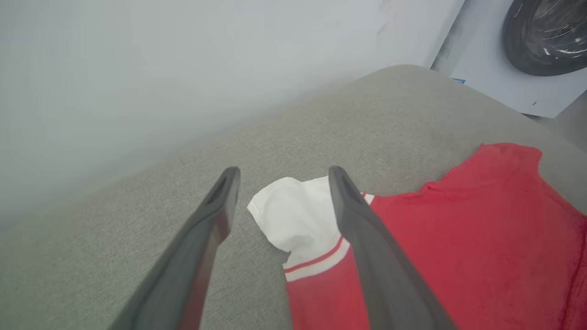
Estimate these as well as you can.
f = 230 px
- I want to know how far the sleeve at (294, 215) is from the camera. Tell me briefly.
- The depth is 0.246 m.
- Is the gap between the camera and the spot at (271, 126) smaller than 0.22 m?
- no
- Tell me how far into the scene the spot at (222, 72) sits, measured from the camera. Tell me briefly.
- 0.468 m, roughly.
